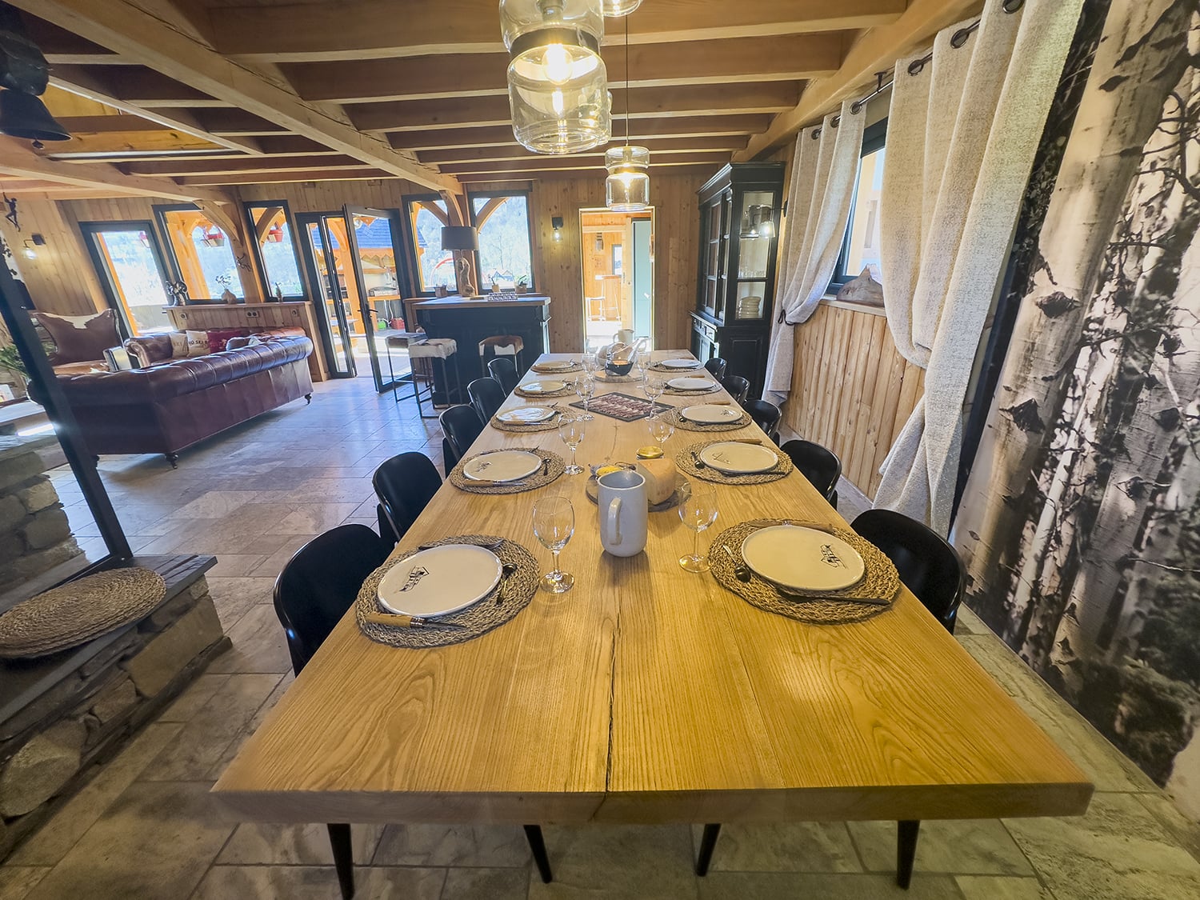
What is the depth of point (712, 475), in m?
1.48
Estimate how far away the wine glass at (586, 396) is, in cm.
233.8
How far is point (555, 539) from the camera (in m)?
1.04
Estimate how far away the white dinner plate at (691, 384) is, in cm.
246.1
